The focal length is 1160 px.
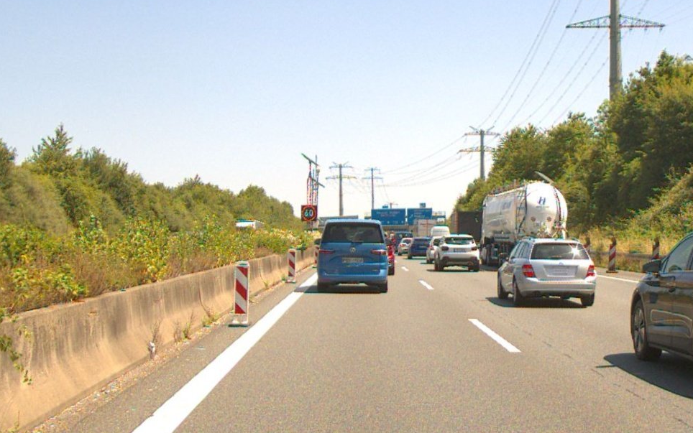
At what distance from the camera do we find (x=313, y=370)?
503 inches

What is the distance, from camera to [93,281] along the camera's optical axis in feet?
40.7

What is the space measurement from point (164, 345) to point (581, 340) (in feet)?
19.6

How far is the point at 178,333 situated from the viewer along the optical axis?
1618cm

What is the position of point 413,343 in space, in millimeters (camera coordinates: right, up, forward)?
(949, -1700, 16259)

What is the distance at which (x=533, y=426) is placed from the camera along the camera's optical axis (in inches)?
362

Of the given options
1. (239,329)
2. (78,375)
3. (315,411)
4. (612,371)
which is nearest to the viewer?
(315,411)

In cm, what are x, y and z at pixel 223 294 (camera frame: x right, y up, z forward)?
(-236, -144, 2255)

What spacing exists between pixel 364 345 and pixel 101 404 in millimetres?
6165

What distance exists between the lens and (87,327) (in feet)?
37.9

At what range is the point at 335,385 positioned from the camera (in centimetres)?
1159

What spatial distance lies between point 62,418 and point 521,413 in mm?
3823

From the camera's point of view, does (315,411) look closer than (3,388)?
No

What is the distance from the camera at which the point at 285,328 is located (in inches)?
736

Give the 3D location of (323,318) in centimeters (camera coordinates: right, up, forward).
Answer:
(-42, -174, 2080)

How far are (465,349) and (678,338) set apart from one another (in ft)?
11.3

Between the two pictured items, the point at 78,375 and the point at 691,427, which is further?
the point at 78,375

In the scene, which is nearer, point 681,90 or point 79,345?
point 79,345

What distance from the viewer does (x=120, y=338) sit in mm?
13020

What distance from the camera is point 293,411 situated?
33.0 ft

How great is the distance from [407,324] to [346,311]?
3.38 metres

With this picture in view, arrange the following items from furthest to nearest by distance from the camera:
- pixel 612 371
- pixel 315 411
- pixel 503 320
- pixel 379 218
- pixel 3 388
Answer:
pixel 379 218 > pixel 503 320 > pixel 612 371 > pixel 315 411 > pixel 3 388

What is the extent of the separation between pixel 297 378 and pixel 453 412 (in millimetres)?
2688
